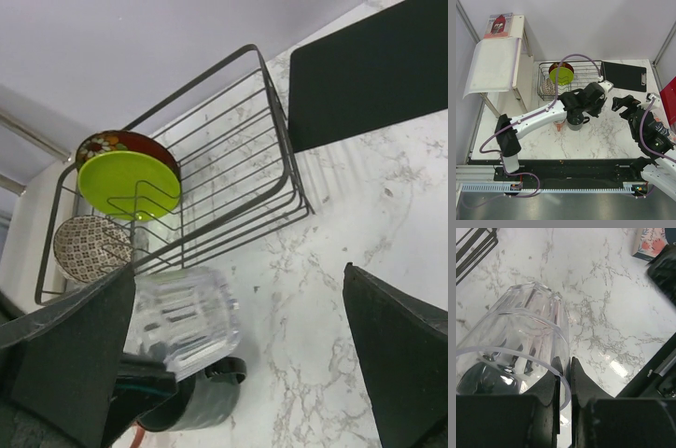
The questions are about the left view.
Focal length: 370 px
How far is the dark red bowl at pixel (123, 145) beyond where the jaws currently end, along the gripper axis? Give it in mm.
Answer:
337 mm
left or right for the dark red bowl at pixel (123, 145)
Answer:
left
